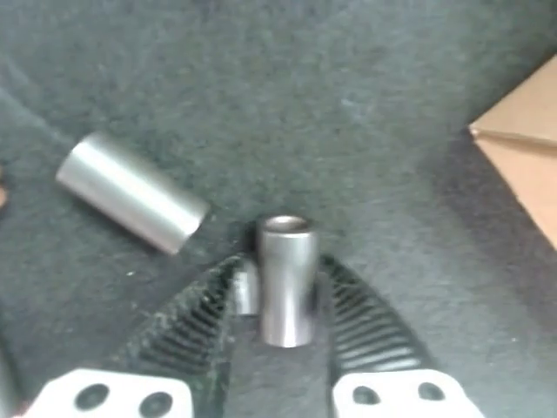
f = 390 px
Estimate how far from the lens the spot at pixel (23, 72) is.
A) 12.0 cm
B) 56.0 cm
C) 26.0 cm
A

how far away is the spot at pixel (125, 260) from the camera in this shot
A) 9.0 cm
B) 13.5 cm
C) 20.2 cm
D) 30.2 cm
B

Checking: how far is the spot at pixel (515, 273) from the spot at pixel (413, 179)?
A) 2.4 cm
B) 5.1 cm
B

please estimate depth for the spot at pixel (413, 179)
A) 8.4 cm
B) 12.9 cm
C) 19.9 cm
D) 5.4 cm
B

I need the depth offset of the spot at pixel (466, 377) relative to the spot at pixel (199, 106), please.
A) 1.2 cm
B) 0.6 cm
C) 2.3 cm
C

